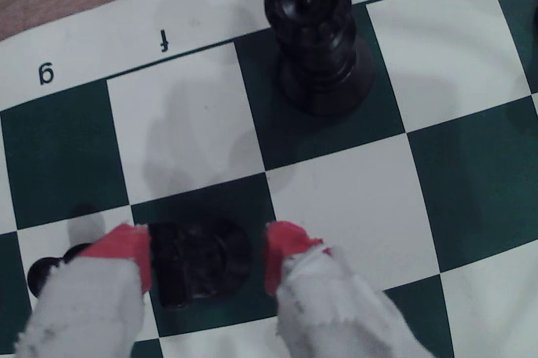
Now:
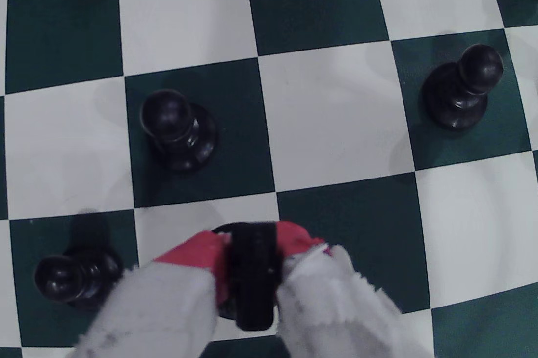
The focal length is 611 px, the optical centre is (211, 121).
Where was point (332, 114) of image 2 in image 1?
[513, 319]
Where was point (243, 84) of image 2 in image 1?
[428, 305]
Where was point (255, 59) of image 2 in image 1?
[438, 276]
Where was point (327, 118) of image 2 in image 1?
[508, 325]
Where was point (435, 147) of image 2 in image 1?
out of view
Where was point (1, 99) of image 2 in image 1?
[156, 342]
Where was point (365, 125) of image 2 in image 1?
out of view
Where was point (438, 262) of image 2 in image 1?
out of view
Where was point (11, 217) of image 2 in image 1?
out of view
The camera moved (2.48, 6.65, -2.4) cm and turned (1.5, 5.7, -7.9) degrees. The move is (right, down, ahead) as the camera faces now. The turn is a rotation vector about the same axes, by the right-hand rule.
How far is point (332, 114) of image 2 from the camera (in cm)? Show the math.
Match in image 1: (513, 319)
Lens distortion: too large to triangulate
Depth ~ 16.0 cm
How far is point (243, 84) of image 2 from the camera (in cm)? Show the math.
Match in image 1: (428, 305)
Lens distortion: too large to triangulate
Depth ~ 16.5 cm
